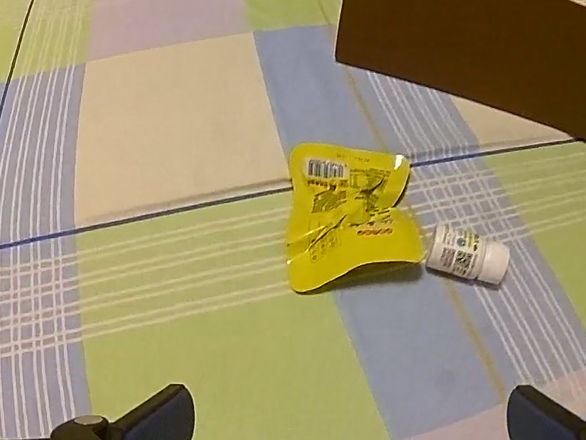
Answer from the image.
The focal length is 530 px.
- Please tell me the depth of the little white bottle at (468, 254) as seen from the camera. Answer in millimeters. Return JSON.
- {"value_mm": 306}
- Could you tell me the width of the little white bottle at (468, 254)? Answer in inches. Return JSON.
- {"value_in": 1.2}
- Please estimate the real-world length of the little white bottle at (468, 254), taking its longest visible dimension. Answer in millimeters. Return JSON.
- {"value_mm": 49}
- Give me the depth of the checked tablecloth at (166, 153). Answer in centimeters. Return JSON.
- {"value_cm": 34.3}
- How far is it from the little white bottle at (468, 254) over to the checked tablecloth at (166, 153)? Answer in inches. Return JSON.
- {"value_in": 8.3}
